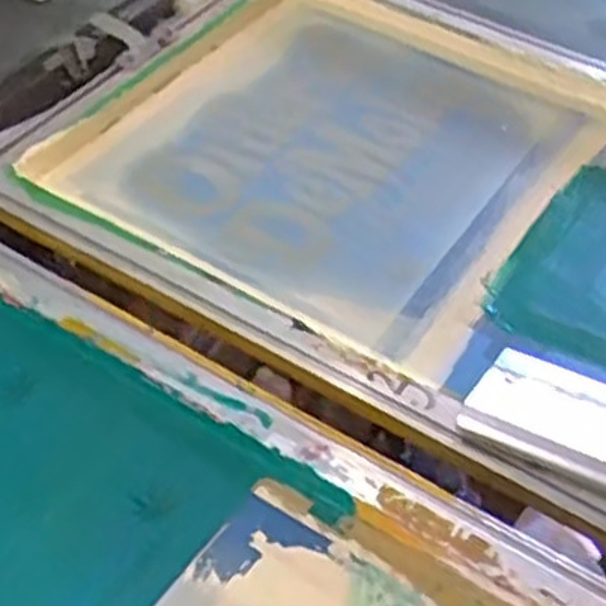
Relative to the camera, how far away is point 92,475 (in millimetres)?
723

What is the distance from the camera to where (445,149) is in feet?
3.248

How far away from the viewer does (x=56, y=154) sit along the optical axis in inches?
38.71

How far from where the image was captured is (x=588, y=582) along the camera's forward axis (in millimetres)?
607

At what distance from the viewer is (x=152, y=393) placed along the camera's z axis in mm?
745

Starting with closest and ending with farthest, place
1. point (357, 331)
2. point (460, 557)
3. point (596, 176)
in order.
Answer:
point (460, 557)
point (357, 331)
point (596, 176)

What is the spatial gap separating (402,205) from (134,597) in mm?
465

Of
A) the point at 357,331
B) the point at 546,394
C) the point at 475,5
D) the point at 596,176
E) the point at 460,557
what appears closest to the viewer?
the point at 460,557

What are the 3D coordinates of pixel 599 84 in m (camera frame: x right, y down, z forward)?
(0.325, -0.239, 1.019)

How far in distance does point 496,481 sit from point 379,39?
60.0cm

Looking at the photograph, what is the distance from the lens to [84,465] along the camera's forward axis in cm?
72.8

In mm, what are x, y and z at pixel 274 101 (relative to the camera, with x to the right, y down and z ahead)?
(-30, -219, 1044)

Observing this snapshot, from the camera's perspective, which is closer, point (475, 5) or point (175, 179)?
point (175, 179)

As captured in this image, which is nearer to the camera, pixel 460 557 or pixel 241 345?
pixel 460 557

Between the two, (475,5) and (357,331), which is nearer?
(357,331)

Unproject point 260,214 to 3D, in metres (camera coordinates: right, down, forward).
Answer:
(-0.040, -0.087, 0.939)

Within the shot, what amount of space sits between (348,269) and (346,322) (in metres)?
0.070

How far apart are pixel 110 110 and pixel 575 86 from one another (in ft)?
1.648

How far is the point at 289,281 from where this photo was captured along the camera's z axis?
87.4 centimetres

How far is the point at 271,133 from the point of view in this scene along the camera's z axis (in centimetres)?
101.3

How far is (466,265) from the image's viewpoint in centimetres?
86.9

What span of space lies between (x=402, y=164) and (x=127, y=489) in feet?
1.485

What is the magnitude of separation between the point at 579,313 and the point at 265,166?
0.356 m
